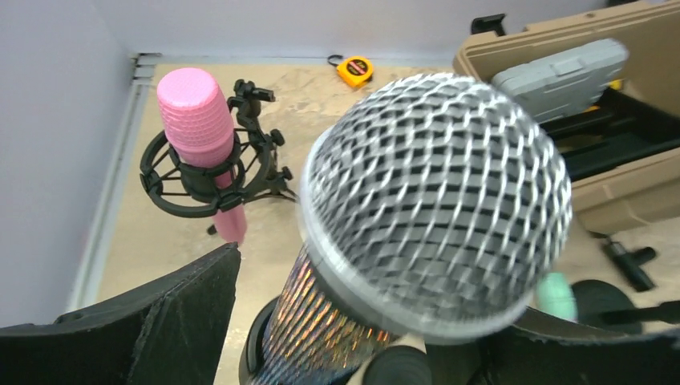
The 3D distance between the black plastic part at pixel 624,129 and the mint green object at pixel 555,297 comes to twelve inches.
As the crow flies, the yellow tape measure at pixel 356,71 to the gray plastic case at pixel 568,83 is thirteen inches.
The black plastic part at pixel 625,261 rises one inch from the table.
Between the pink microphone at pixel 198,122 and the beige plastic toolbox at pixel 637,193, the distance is thirteen inches.
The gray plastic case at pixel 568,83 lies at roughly nineteen inches from the camera.
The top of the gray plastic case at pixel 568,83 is six inches above the table.
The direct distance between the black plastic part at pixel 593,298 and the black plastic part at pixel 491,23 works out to seventeen inches.
